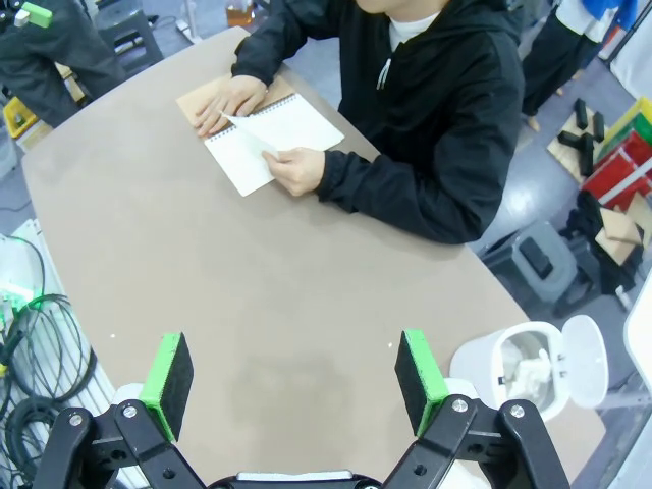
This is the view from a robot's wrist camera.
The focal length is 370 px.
### How far off is the spot at pixel (213, 228) from whoever took this picture? (in millimeters) A rough figure will do.
Roughly 572 millimeters from the viewpoint.

### Report the depth value at the spot at pixel (501, 145). (in millimeters) A rough figure will do.
The camera is 492 millimeters from the spot at pixel (501, 145).

### Find the distance between the spot at pixel (523, 127) and the camera. (in millimeters) A rough figure will do.
Somewhere near 1918 millimeters.

